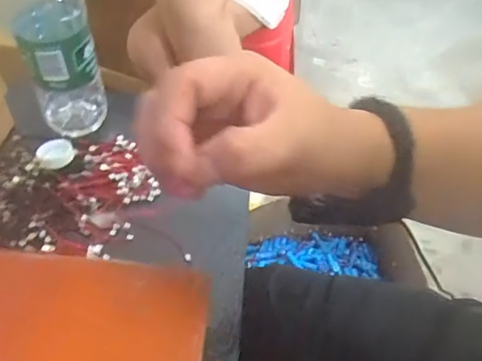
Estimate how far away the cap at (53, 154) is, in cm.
46.5
